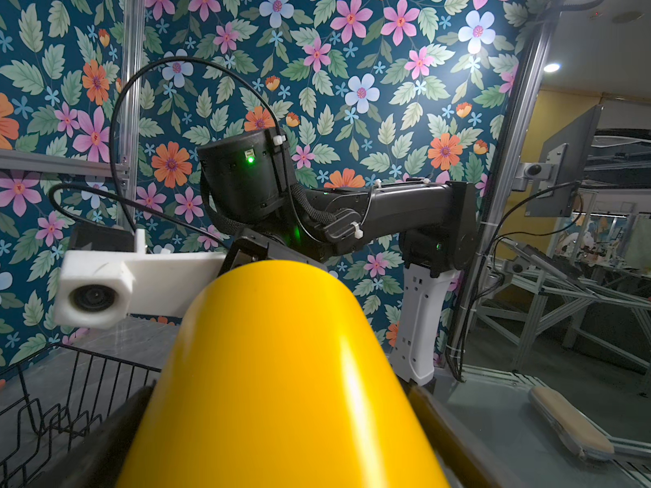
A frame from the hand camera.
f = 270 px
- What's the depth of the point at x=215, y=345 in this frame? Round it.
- 7 centimetres
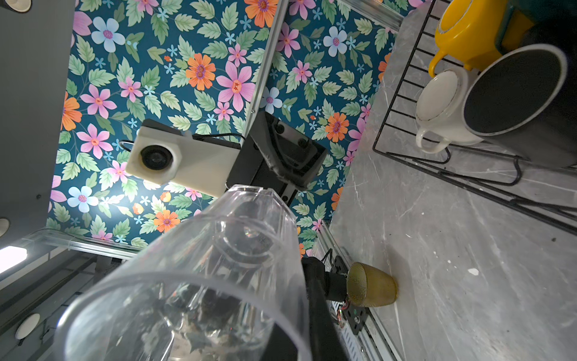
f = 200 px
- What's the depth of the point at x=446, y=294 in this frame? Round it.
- 31 centimetres
